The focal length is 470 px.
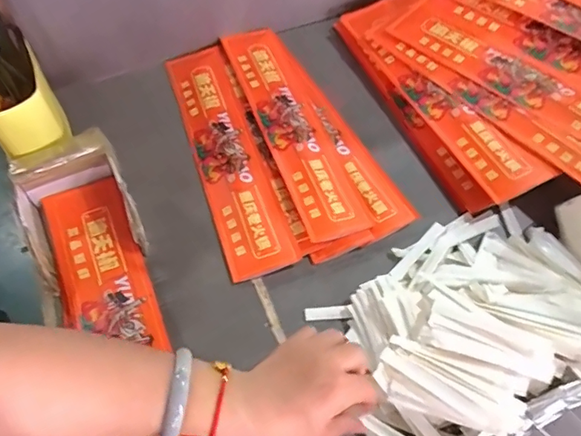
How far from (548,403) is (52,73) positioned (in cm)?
63.9

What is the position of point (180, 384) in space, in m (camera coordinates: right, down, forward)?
(-0.079, 0.119, 0.336)

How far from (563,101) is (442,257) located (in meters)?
0.230

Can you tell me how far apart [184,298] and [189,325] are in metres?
0.027

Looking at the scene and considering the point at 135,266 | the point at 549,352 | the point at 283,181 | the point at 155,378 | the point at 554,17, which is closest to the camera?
the point at 155,378

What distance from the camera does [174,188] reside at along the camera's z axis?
54.1 centimetres

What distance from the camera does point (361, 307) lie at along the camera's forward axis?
18.16 inches

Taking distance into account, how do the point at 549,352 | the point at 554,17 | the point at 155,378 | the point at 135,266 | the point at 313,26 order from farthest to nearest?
the point at 313,26
the point at 554,17
the point at 135,266
the point at 549,352
the point at 155,378

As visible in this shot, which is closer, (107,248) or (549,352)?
(549,352)

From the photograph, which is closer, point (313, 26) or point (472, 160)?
point (472, 160)

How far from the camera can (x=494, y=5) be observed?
607 millimetres

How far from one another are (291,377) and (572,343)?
8.93 inches

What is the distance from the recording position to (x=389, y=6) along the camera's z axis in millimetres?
648

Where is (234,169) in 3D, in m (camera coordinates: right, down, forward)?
(-0.065, -0.056, 0.540)

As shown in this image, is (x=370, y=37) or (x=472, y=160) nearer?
(x=472, y=160)

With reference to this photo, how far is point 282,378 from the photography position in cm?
35.9

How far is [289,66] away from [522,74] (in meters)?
0.281

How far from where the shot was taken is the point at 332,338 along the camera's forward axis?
0.402 metres

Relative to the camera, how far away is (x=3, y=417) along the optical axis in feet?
0.958

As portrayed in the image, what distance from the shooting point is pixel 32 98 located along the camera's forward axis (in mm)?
431

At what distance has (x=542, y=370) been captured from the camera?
387 mm

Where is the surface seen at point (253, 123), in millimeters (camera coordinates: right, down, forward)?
(-46, -116, 576)

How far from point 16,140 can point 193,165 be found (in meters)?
0.185
